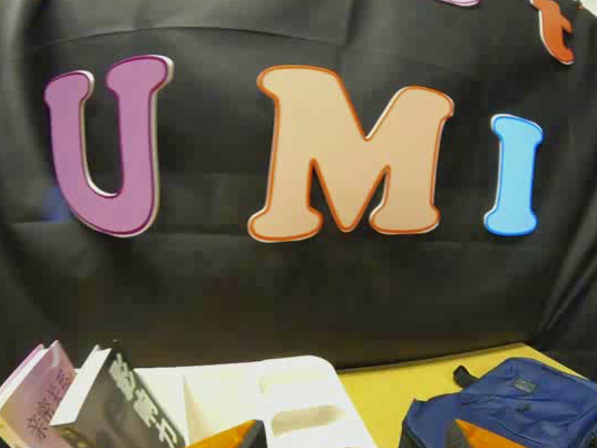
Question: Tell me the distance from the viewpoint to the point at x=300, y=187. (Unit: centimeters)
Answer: The point at x=300, y=187 sits about 57.0 cm away.

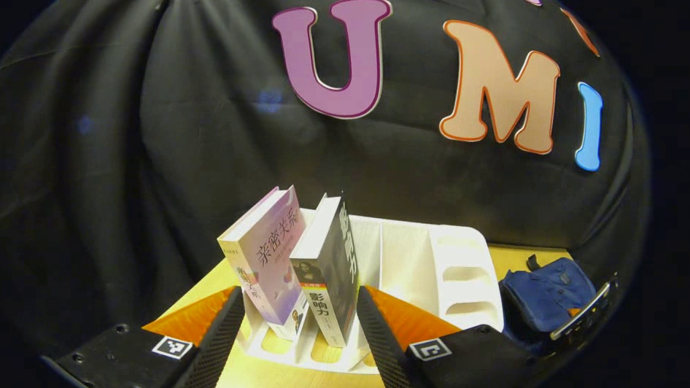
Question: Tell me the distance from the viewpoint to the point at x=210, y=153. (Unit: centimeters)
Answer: The point at x=210, y=153 sits about 54.9 cm away.

